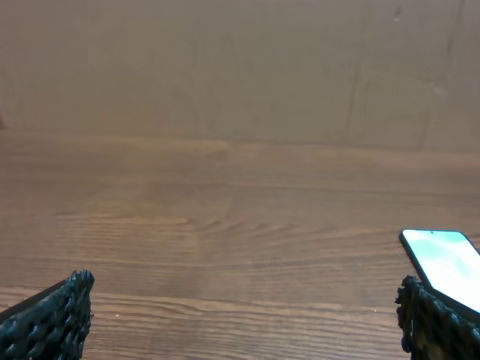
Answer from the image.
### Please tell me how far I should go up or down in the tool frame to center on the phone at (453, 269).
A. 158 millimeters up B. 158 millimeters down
B

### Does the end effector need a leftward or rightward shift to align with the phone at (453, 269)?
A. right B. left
A

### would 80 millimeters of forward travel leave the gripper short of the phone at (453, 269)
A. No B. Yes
B

